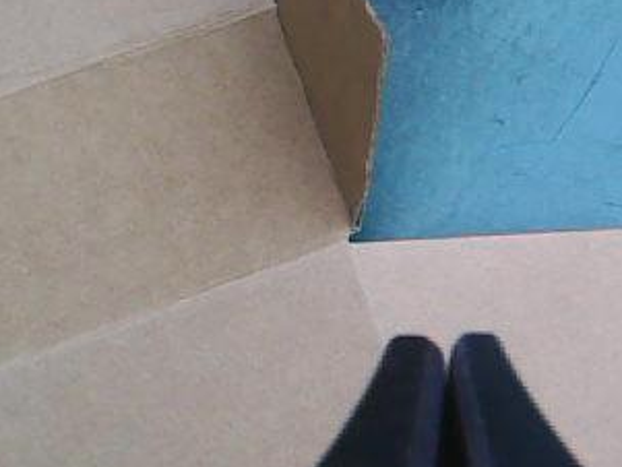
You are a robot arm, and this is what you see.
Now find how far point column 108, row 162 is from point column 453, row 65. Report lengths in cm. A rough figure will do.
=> Approximately 13 cm.
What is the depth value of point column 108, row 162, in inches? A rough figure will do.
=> Approximately 14 in.
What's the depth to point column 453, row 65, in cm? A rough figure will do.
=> Approximately 36 cm.
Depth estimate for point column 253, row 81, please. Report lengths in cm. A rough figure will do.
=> Approximately 37 cm.
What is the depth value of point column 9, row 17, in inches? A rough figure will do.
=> Approximately 15 in.
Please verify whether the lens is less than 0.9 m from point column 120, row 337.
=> Yes.
